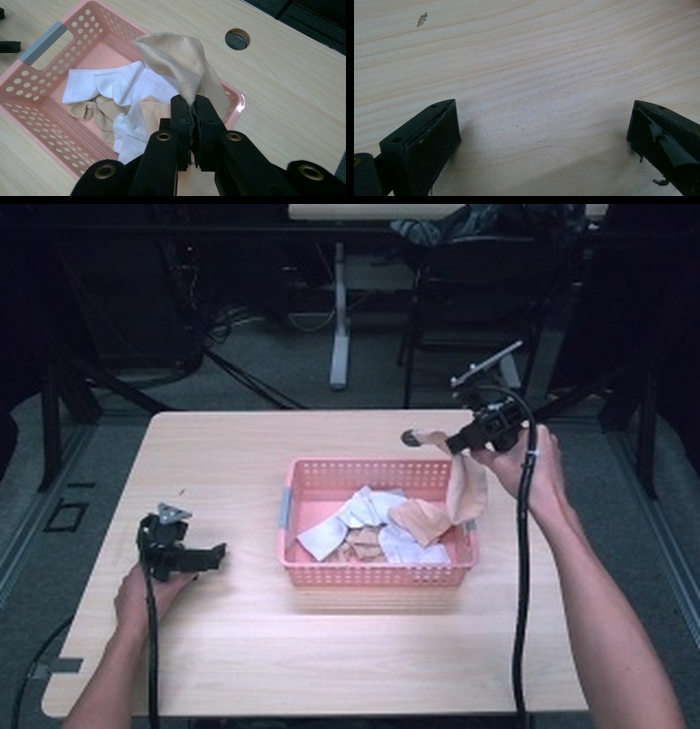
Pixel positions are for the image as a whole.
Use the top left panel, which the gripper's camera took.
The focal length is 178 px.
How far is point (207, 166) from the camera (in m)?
0.081
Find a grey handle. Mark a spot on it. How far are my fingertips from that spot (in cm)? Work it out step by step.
Where the fingertips would meet: pixel (186, 111), depth ≈ 11.2 cm
Grey handle: pixel (43, 42), depth ≈ 26.1 cm
Forward = object depth − fingertip depth = 26.1 − 11.2 = 14.9 cm
Right of the fingertips ≈ -20.0 cm
Down from the fingertips ≈ -9.2 cm
Distance = √(forward² + right² + down²) = √(14.9² + (-20.0)² + (-9.2)²) = 26.6 cm
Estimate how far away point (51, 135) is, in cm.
25.7
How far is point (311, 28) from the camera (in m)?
1.040
